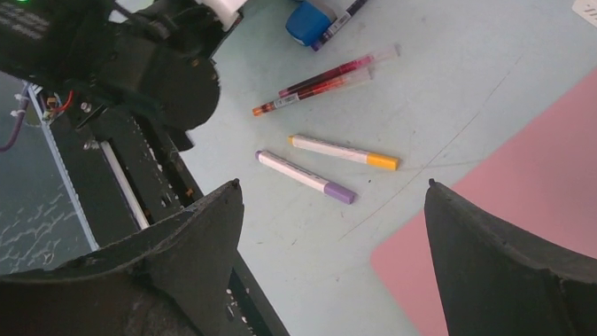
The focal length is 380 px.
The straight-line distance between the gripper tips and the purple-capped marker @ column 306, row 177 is 26 centimetres.
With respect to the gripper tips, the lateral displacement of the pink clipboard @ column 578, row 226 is 21 centimetres to the right.
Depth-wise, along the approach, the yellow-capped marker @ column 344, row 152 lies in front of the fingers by 16 centimetres.
